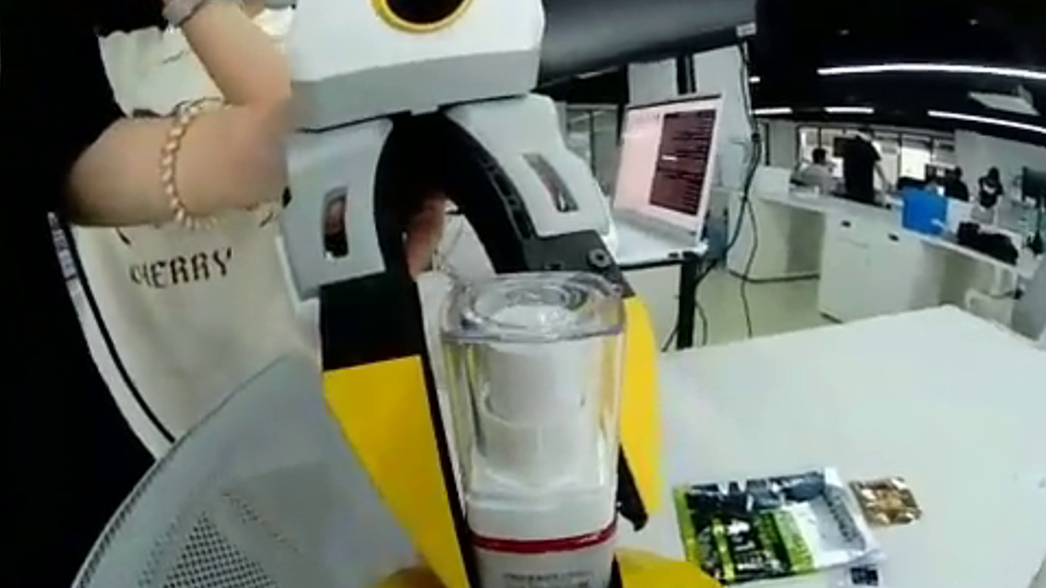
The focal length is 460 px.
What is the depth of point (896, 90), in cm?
339.5
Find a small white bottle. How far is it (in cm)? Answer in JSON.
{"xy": [531, 339], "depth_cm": 7.0}
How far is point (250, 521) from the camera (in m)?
0.205
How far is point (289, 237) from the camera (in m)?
0.100
